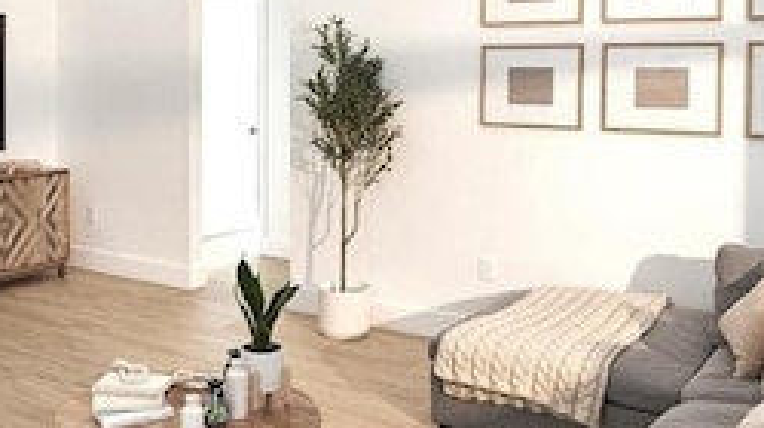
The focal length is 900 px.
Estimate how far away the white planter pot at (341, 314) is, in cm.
474.6
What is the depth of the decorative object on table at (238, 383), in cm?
290.4
